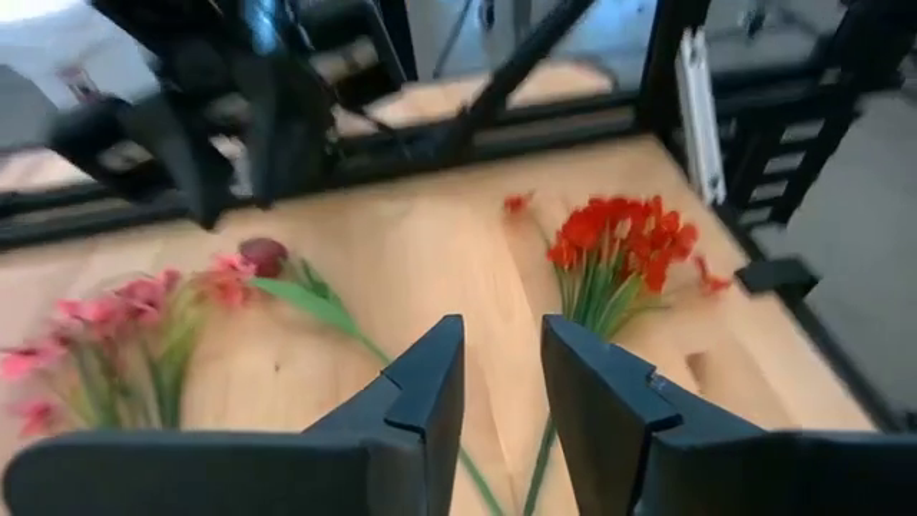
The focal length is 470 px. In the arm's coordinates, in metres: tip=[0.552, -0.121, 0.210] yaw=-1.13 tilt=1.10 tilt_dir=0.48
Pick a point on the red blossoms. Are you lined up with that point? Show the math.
Red blossoms: pixel (619, 237)
Going straight down, the gripper lands: below the picture
Gap right in the picture ≈ 0.099 m
Gap up in the picture ≈ 0.205 m
Picture right, in the arm's axes = (cos(yaw), sin(yaw)) = (cos(-1.13), sin(-1.13)) = (0.427, -0.904)
Picture up, in the arm's axes = (-sin(yaw), cos(yaw)) = (0.904, 0.427)
Move = gap right * picture right + gap up * picture up = 0.099 * (0.427, -0.904) + 0.205 * (0.904, 0.427) = (0.228, -0.002) m
Target = tip + move = (0.552, -0.121) + (0.228, -0.002) = (0.780, -0.123) m
Length of the move = sqrt(0.228^2 + (-0.002)^2) = 0.228 m
Lined up (within 0.02 m)? 0.228 >= 0.02, so no
